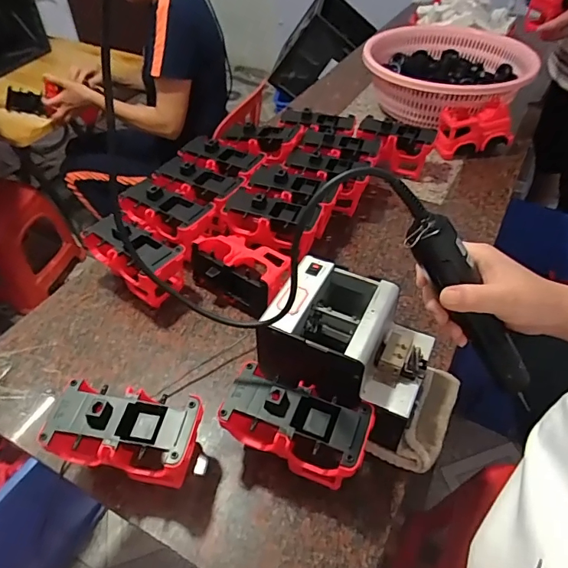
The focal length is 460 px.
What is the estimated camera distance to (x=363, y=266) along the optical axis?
77.8 centimetres

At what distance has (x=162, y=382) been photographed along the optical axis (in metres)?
0.619

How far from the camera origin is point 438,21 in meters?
1.256

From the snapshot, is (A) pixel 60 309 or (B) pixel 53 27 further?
(B) pixel 53 27

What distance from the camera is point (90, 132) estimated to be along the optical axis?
1.436 metres

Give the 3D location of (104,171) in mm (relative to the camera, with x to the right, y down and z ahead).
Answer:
(-599, -377, 1543)

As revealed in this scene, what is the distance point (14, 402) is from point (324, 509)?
0.414 metres

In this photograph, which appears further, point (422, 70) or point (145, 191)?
point (422, 70)

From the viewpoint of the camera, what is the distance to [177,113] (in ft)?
4.162

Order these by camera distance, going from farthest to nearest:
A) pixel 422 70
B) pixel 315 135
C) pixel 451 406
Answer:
1. pixel 422 70
2. pixel 315 135
3. pixel 451 406

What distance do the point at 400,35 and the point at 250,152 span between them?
1.975 feet

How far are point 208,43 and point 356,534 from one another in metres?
1.231

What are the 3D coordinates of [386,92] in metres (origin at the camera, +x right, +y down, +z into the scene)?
(0.231, -0.433, 1.044)

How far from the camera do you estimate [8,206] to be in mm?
1530

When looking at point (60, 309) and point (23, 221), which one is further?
point (23, 221)

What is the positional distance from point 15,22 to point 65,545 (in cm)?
185.1

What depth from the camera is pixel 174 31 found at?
44.62 inches

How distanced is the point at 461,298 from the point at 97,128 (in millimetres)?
1368

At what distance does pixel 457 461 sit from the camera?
1230 mm

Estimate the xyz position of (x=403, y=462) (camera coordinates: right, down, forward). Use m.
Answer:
(0.136, 0.205, 0.529)

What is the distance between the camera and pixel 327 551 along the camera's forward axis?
1.548 ft

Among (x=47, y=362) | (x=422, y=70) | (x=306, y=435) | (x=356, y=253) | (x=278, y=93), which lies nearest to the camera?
(x=306, y=435)

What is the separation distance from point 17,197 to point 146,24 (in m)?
0.704
